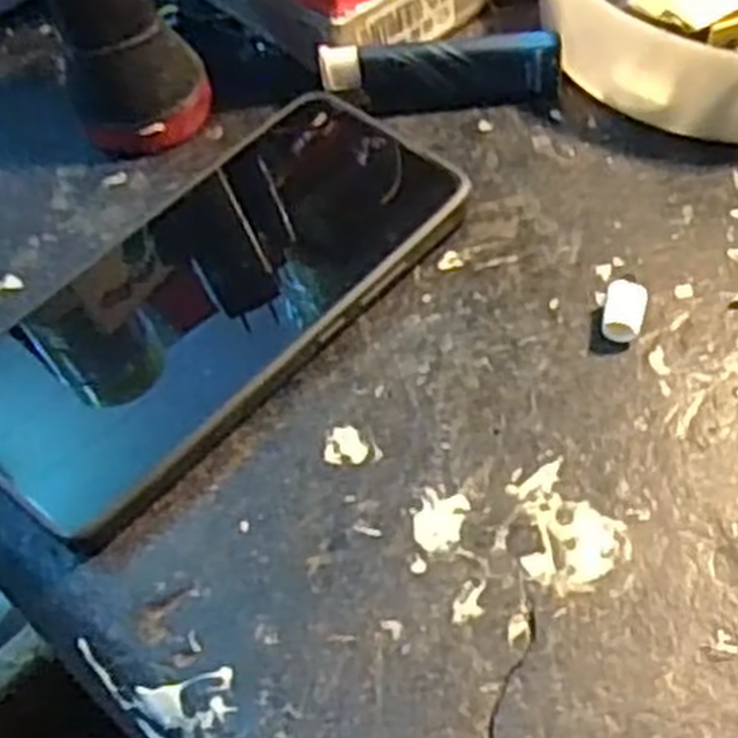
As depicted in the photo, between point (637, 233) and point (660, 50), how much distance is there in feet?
0.193

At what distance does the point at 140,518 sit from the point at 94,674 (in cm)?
4.2

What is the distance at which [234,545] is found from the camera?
28.2 centimetres

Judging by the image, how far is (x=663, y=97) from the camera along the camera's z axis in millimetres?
332

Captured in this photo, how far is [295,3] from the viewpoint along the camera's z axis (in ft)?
1.207

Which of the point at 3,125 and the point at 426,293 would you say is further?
the point at 3,125

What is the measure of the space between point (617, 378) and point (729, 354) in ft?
0.113

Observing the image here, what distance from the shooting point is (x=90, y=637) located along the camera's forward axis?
28.1 cm

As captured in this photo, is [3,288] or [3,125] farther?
[3,125]

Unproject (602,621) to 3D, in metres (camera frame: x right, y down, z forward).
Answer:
(0.059, 0.064, 0.249)

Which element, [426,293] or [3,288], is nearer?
[426,293]

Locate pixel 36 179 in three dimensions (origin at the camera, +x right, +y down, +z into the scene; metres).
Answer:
(-0.111, -0.064, 0.380)

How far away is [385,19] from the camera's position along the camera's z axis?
1.203 feet

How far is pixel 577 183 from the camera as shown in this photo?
1.115 feet

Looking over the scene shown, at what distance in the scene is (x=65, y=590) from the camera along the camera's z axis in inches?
11.37

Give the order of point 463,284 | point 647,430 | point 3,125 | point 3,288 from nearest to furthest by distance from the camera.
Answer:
point 647,430, point 463,284, point 3,288, point 3,125

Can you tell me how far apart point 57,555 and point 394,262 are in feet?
0.416

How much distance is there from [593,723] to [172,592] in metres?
0.116

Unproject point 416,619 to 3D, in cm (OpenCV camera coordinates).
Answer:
(1.2, 6.4, 25.9)

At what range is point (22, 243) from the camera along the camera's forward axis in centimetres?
36.4

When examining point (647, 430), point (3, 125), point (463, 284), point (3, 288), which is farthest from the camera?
point (3, 125)

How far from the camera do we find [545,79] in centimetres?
35.7

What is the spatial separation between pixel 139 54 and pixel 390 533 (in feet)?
0.602
